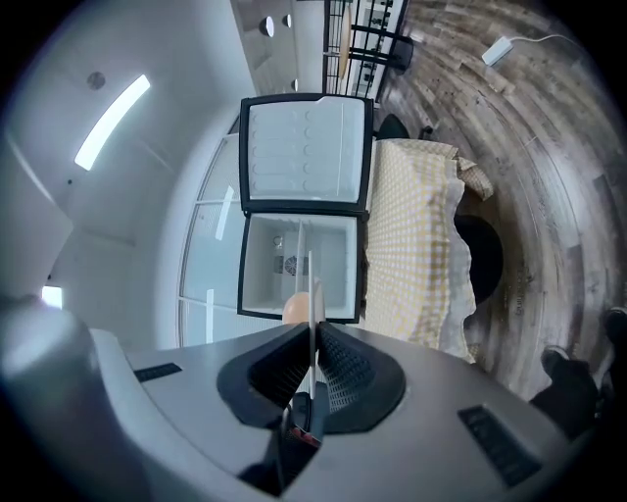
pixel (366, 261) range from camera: 53.4 cm
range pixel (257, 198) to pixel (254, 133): 23.5 cm
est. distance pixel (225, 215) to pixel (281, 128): 133.3 cm
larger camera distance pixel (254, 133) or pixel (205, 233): pixel (205, 233)
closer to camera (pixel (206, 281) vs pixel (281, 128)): pixel (281, 128)
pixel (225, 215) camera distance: 144.7 cm
